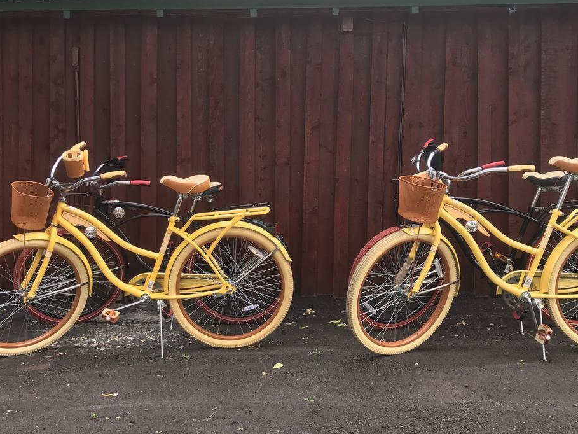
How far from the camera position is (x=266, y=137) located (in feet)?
13.8

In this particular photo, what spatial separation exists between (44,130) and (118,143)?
668 millimetres

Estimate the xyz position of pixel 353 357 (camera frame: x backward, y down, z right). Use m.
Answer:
(-3.13, 0.87, 0.41)

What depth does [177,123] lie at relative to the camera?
422 cm

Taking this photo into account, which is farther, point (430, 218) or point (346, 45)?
point (346, 45)

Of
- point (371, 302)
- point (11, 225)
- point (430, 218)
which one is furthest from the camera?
point (11, 225)

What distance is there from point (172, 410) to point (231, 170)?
221 cm

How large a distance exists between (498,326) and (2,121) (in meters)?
4.37

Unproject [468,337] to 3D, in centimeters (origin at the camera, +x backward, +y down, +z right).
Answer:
(-342, 83, 124)

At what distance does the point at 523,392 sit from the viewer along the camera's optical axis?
2.64m

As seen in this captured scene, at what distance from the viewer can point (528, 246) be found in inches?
126

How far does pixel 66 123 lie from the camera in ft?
14.0

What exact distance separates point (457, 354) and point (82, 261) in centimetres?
247

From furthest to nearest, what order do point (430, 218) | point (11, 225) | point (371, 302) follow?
1. point (11, 225)
2. point (371, 302)
3. point (430, 218)

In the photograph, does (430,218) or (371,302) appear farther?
(371,302)

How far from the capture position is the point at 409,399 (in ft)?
8.51

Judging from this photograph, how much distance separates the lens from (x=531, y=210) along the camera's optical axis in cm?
347

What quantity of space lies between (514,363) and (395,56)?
2.53 m

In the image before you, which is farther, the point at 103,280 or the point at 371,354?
the point at 103,280

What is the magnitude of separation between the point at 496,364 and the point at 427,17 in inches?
109

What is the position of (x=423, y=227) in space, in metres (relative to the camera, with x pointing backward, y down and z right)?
(-3.01, 0.06, 0.82)

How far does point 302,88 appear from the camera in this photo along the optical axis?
418cm

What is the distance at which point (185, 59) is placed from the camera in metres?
4.18
